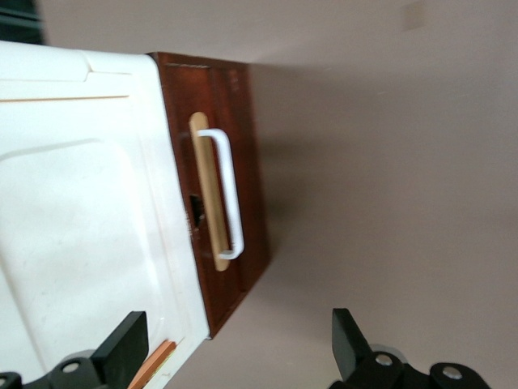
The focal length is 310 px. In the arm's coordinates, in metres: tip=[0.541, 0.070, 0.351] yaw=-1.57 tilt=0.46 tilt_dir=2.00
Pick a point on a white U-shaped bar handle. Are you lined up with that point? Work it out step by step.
White U-shaped bar handle: pixel (231, 195)
Spot straight below the gripper: (350, 158)
Error right in the picture ≈ -0.119 m
Error up in the picture ≈ -0.026 m
Picture right, in the arm's axes = (cos(yaw), sin(yaw)) = (cos(-1.57), sin(-1.57)) = (0.001, -1.000)
Picture up, in the arm's axes = (-sin(yaw), cos(yaw)) = (1.000, 0.001)
Move = error right · picture right + error up · picture up = -0.119 · (0.001, -1.000) + (-0.026) · (1.000, 0.001) = (-0.026, 0.119) m
Target = tip + move = (0.541, 0.070) + (-0.026, 0.119) = (0.515, 0.189) m
Length of the move = √((-0.026)² + 0.119²) = 0.122 m
Lined up (within 0.02 m)? 0.122 ≥ 0.02, so no
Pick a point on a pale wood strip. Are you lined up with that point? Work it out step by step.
Pale wood strip: pixel (209, 190)
Spot straight below the gripper: (350, 158)
Error right in the picture ≈ -0.147 m
Error up in the picture ≈ -0.021 m
Picture right, in the arm's axes = (cos(yaw), sin(yaw)) = (cos(-1.57), sin(-1.57)) = (0.001, -1.000)
Picture up, in the arm's axes = (-sin(yaw), cos(yaw)) = (1.000, 0.001)
Move = error right · picture right + error up · picture up = -0.147 · (0.001, -1.000) + (-0.021) · (1.000, 0.001) = (-0.021, 0.147) m
Target = tip + move = (0.541, 0.070) + (-0.021, 0.147) = (0.520, 0.217) m
Length of the move = √((-0.021)² + 0.147²) = 0.148 m
Lined up (within 0.02 m)? 0.148 ≥ 0.02, so no
